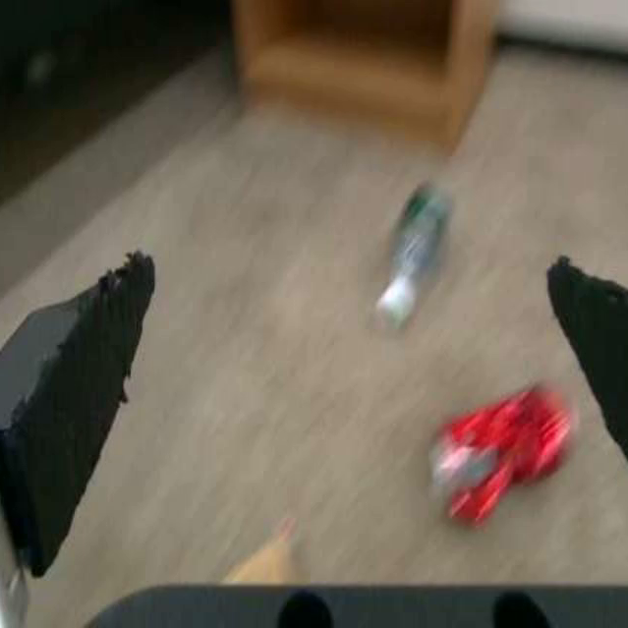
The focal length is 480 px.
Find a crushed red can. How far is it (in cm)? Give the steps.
Pixel: (512, 442)
Opposite edges: (440, 489), (563, 402)
Span in pixels = √((563 − 440)² + (489 − 402)²) = 151 px
Real span ≈ 12.4 cm
Distance from the camera = focal length × real span / span in pixels = 480 × 12.4 / 151 = 39.4 cm
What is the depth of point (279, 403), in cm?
48.3
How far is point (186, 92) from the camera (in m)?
0.933
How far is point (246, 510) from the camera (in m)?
0.416
